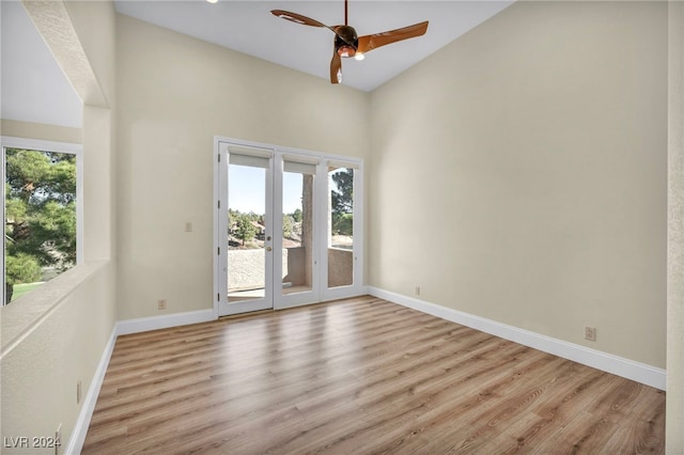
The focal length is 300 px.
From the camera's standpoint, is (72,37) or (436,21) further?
(436,21)

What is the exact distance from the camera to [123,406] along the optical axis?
211cm

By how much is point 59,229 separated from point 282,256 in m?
3.99

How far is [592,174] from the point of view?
9.04 ft

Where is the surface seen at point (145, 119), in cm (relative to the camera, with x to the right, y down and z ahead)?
(-233, -129, 356)

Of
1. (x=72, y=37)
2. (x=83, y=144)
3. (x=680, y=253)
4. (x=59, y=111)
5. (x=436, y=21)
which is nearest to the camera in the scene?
(x=680, y=253)

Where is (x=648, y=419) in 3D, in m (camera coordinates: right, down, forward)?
(2.05, 1.28, 2.00)

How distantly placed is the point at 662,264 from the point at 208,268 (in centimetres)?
459

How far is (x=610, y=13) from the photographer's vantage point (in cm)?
262

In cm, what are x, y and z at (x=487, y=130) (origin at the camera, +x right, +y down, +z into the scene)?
(175, -116, 360)

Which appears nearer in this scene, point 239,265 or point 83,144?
point 83,144

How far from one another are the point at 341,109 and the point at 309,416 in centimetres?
454

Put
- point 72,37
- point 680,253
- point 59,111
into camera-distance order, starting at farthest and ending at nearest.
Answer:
point 59,111, point 72,37, point 680,253

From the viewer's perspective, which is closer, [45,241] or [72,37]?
[72,37]

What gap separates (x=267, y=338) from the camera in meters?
3.37

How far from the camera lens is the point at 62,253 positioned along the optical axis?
515cm

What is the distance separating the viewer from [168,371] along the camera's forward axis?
262 cm

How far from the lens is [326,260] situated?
196 inches

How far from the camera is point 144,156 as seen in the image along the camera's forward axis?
356 cm

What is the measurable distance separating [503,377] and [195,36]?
16.9ft

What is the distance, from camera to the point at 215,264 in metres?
3.99

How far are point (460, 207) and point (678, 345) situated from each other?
2990mm

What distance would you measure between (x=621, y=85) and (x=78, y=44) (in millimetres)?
4091
